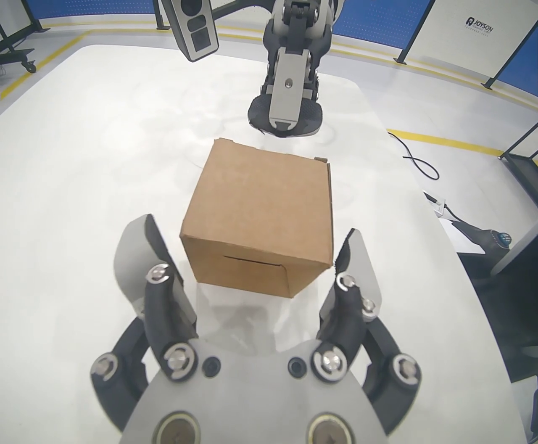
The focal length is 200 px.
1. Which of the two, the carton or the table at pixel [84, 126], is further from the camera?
The table
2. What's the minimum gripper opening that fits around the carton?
7.7cm
